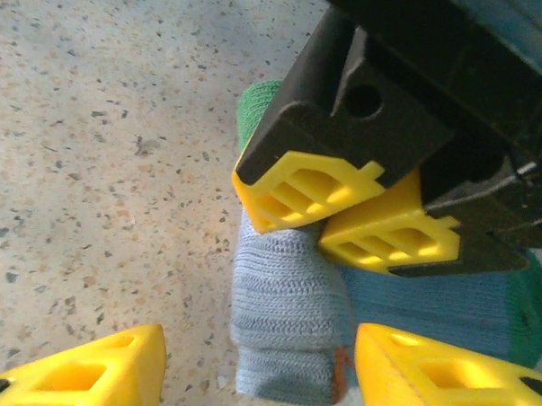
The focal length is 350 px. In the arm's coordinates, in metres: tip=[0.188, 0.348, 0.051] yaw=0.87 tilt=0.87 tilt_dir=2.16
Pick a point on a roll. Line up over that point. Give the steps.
Roll: at (286, 307)
Spot straight below the gripper: (225, 344)
Gap right in the picture ≈ 0.009 m
Gap up in the picture ≈ 0.010 m
Picture right, in the arm's axes = (cos(yaw), sin(yaw)) = (cos(0.87), sin(0.87)) = (0.645, 0.764)
Picture up, in the arm's axes = (-sin(yaw), cos(yaw)) = (-0.764, 0.645)
Move = gap right × picture right + gap up × picture up = 0.009 × (0.645, 0.764) + 0.010 × (-0.764, 0.645) = (-0.002, 0.013) m
Goal = tip + move = (0.188, 0.348) + (-0.002, 0.013) = (0.186, 0.361) m
Length of the move = √((-0.002)² + 0.013²) = 0.013 m
Already lined up (within 0.02 m)? 0.013 < 0.02, so yes
